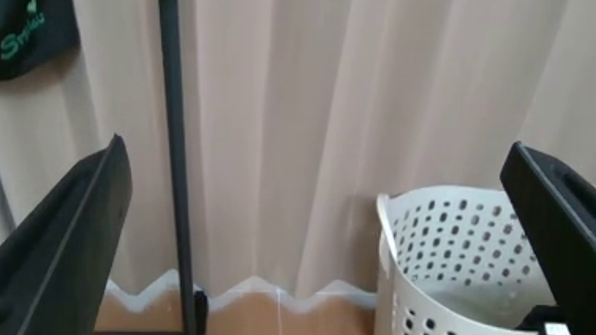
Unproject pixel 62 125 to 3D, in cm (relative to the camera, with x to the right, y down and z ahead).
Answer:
(-43.1, -7.7, 93.6)

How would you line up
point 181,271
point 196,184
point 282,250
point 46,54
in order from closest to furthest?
1. point 46,54
2. point 181,271
3. point 196,184
4. point 282,250

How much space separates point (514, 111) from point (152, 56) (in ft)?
2.183

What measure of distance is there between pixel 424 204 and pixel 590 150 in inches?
12.98

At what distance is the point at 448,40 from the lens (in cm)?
85.9

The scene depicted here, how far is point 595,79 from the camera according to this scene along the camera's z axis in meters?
0.932

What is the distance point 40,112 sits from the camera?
0.903m

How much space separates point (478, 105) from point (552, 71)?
5.23 inches

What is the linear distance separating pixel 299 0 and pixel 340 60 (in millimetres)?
117

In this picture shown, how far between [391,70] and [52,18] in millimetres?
545

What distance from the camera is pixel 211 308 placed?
3.864 ft

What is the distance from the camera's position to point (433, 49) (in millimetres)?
872

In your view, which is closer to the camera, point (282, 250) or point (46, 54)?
point (46, 54)

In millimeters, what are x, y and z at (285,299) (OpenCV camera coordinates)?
(-29, 311, 1215)

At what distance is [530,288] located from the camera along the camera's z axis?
1108 millimetres

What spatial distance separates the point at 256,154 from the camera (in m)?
1.037

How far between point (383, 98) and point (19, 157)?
26.19 inches

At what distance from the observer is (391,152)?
1012 mm

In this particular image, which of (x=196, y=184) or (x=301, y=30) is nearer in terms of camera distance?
(x=301, y=30)

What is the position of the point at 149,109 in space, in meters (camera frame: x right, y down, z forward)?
(-0.275, -0.107, 0.957)

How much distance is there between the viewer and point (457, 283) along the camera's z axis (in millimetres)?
1217

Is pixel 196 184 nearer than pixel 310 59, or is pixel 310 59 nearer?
pixel 310 59

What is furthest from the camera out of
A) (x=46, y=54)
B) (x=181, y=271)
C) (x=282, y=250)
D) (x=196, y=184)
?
(x=282, y=250)
